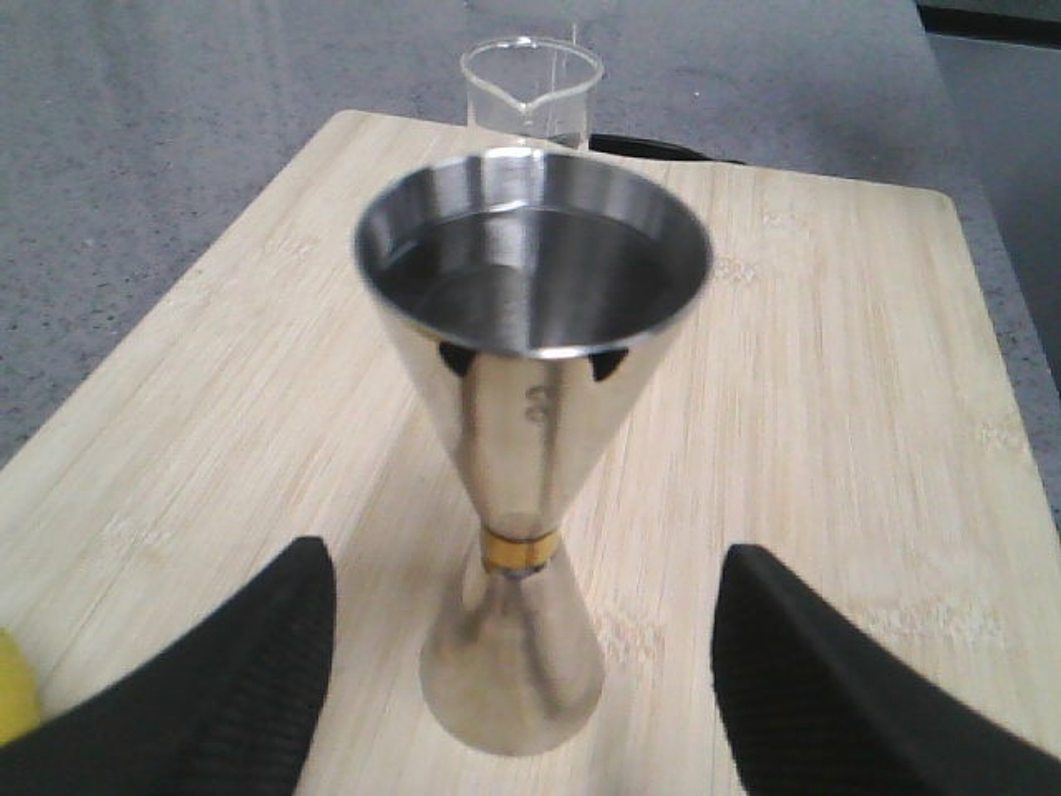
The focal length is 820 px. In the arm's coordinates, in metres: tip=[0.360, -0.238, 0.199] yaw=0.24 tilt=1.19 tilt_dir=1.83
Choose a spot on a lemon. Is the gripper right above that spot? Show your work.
Lemon: pixel (20, 713)
Going straight down, the gripper lands at: (527, 792)
Error right in the picture ~ -0.085 m
Error up in the picture ~ -0.001 m
Picture right, in the arm's axes = (cos(yaw), sin(yaw)) = (cos(0.24), sin(0.24)) = (0.971, 0.238)
Picture up, in the arm's axes = (-sin(yaw), cos(yaw)) = (-0.238, 0.971)
Move = error right * picture right + error up * picture up = -0.085 * (0.971, 0.238) + (-0.001) * (-0.238, 0.971) = (-0.082, -0.021) m
New position = tip + move = (0.360, -0.238) + (-0.082, -0.021) = (0.278, -0.259) m
Length of the move = sqrt((-0.082)**2 + (-0.021)**2) = 0.085 m
Lined up (within 0.02 m)? 0.085 >= 0.02, so no
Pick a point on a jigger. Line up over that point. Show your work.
Jigger: pixel (532, 274)
Going straight down, the gripper lands at: (527, 792)
Error right in the picture ~ 0.000 m
Error up in the picture ~ 0.034 m
Picture right, in the arm's axes = (cos(yaw), sin(yaw)) = (cos(0.24), sin(0.24)) = (0.971, 0.238)
Picture up, in the arm's axes = (-sin(yaw), cos(yaw)) = (-0.238, 0.971)
Move = error right * picture right + error up * picture up = 0.000 * (0.971, 0.238) + 0.034 * (-0.238, 0.971) = (-0.008, 0.033) m
New position = tip + move = (0.360, -0.238) + (-0.008, 0.033) = (0.352, -0.205) m
Length of the move = sqrt((-0.008)**2 + 0.033**2) = 0.034 m
Already lined up (within 0.02 m)? 0.034 >= 0.02, so no
